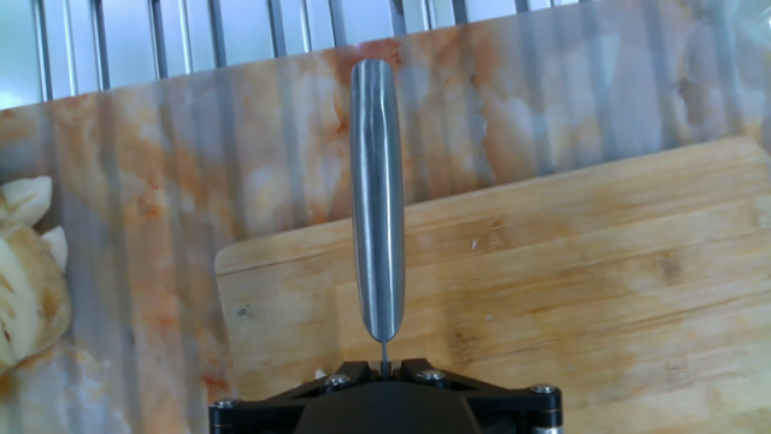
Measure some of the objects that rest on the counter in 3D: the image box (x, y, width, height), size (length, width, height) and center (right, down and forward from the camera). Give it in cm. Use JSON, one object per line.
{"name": "cut bread piece", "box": [41, 227, 28, 45], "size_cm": [2.5, 1.1, 1.9], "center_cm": [-20.6, 2.0, 35.2]}

